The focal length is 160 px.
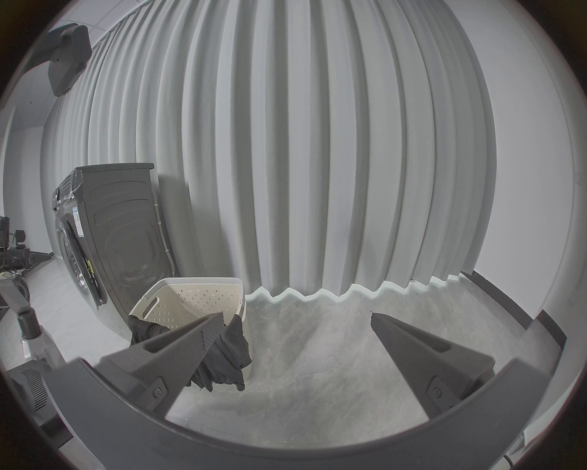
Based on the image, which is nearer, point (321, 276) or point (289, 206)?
point (289, 206)

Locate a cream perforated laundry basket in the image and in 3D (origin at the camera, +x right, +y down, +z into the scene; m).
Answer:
(184, 299), at (-0.463, 0.273, 0.561)

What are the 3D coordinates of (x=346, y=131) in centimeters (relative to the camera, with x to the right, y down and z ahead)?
(24.6, -48.6, 64.4)

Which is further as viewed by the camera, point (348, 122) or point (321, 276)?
point (321, 276)

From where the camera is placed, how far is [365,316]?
0.771 metres

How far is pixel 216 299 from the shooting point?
577 millimetres

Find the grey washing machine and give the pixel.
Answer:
(110, 225)

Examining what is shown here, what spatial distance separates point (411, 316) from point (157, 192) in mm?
1596

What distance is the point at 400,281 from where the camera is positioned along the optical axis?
0.919 m

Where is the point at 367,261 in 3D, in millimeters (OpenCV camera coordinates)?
(445, 158, 897)

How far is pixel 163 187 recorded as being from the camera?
0.708 meters

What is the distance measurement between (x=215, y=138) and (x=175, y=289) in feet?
2.510

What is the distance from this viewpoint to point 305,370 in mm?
514

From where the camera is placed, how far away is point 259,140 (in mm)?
679

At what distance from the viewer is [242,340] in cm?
35.9

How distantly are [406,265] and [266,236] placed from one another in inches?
34.64

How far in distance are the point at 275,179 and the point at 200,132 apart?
19.12 inches

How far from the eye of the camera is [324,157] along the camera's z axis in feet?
2.341

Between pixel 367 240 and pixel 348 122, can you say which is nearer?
pixel 348 122
